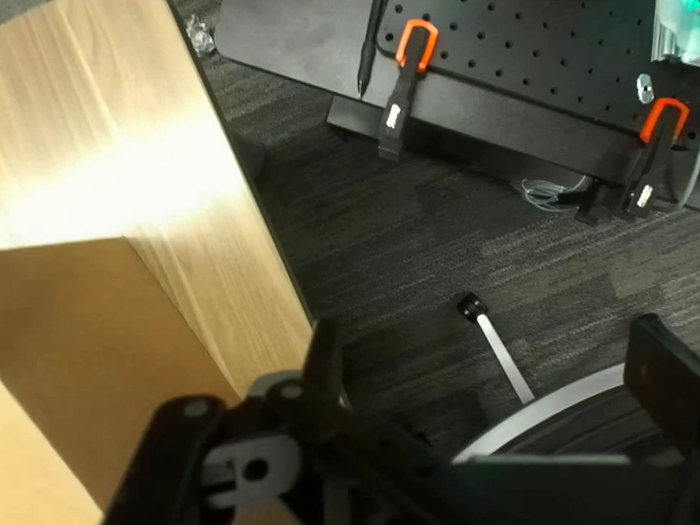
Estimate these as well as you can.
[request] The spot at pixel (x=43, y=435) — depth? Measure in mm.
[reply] About 359 millimeters.
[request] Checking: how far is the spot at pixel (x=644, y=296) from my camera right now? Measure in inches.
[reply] Its depth is about 50.2 inches.
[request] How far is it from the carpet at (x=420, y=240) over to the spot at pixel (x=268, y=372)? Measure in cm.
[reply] Roughly 76.7 centimeters in a straight line.
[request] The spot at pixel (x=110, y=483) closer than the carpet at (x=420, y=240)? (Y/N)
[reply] Y
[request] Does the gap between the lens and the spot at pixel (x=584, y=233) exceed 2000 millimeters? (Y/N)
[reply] N
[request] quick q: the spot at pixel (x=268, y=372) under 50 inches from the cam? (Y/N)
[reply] Y
